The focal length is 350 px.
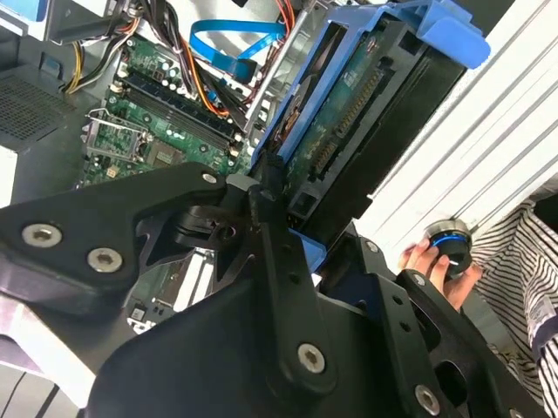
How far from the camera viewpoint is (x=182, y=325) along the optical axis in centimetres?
6.6

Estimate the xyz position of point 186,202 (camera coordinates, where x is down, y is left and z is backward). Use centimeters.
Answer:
(-0.1, 2.6, -9.7)

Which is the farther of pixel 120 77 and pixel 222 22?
pixel 120 77

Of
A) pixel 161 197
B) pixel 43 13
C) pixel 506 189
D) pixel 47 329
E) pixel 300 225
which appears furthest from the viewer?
pixel 506 189

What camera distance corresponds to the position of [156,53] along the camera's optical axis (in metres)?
0.38

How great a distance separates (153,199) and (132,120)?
0.38 m

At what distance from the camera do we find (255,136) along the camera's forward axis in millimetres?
354

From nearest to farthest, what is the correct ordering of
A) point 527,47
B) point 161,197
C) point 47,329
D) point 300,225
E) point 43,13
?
point 47,329 < point 161,197 < point 300,225 < point 43,13 < point 527,47

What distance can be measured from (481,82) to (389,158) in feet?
1.21

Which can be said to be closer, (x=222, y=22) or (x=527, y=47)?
(x=222, y=22)

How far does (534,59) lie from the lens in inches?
14.70

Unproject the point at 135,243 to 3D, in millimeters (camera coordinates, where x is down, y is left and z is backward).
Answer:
(8, 30, -74)

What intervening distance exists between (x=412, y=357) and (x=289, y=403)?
31mm

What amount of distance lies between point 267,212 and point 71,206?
2.04 inches

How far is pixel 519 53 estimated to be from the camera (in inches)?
14.59

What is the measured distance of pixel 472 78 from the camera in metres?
0.39

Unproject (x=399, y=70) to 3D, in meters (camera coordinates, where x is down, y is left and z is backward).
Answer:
(-0.038, -0.034, -0.096)

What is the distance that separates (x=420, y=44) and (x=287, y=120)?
0.273 ft

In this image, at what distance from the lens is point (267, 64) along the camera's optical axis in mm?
320

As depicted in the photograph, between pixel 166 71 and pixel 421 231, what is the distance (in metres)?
0.40

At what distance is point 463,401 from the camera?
0.09m

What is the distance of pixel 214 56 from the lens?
207mm

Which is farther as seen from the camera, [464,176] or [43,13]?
[464,176]
